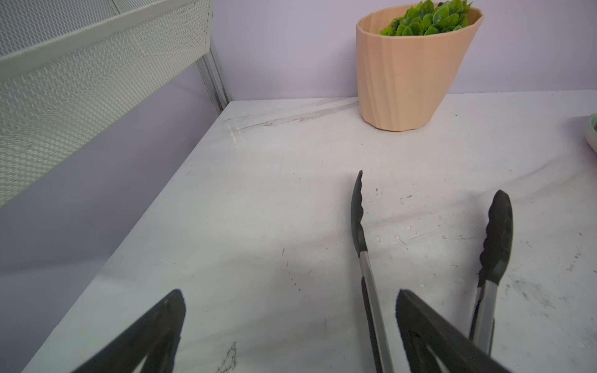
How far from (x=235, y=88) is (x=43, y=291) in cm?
42.8

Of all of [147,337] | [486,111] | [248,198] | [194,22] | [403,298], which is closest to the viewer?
[147,337]

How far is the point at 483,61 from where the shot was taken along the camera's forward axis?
0.35 meters

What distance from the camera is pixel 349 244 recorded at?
0.697ft

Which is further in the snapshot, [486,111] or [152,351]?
[486,111]

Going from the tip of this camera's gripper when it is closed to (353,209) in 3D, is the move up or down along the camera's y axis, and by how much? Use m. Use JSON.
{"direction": "up", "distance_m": 0.026}

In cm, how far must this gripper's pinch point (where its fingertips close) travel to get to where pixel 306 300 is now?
10.2

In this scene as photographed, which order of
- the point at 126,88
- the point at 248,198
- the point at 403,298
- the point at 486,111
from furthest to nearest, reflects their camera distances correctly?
the point at 486,111, the point at 248,198, the point at 126,88, the point at 403,298

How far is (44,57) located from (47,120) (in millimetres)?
34

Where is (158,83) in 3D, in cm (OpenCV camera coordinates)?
(-12.6, -8.8, 19.7)

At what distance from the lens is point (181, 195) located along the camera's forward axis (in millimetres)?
299

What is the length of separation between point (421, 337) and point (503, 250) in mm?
134

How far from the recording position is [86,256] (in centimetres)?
25.1

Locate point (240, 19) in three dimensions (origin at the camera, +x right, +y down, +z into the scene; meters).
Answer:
(-0.098, -0.285, 0.390)

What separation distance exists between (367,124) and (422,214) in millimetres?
169

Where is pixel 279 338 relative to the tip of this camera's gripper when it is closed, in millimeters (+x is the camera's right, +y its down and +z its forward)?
(-11, 66, 76)

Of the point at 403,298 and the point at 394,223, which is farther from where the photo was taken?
the point at 394,223

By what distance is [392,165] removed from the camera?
0.894 feet

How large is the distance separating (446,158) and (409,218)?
0.10 m

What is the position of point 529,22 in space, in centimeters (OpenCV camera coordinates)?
(34.3, -21.9, 30.5)

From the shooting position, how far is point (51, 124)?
126 millimetres

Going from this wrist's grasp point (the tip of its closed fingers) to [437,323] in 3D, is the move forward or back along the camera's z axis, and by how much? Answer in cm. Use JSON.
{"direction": "back", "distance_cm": 2.1}

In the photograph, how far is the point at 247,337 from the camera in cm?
17.4

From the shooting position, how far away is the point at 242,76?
0.46 meters

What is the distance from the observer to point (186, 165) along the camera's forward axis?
344 millimetres

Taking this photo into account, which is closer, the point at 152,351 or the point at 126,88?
the point at 152,351

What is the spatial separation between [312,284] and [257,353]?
6.6 centimetres
